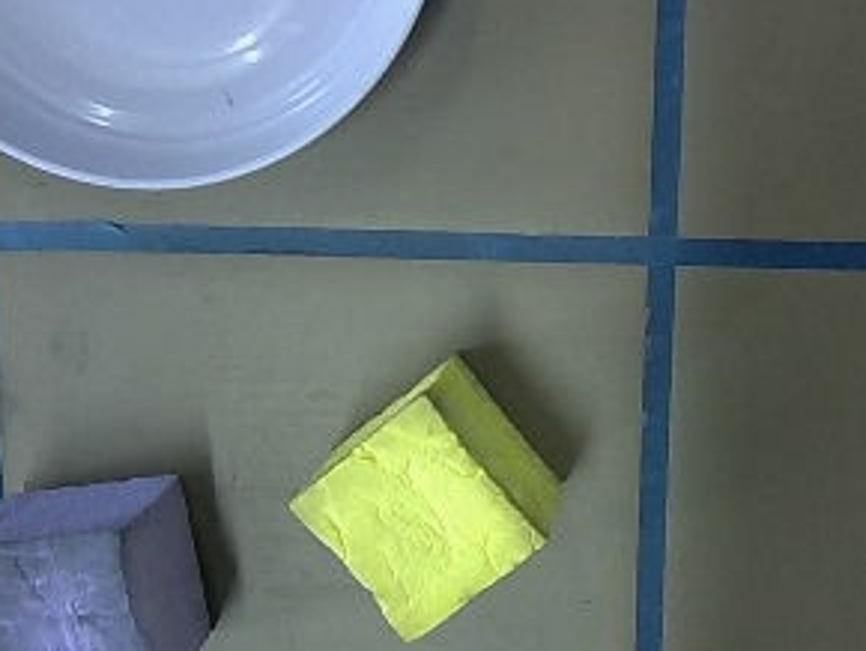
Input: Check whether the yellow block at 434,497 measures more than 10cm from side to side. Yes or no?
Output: no
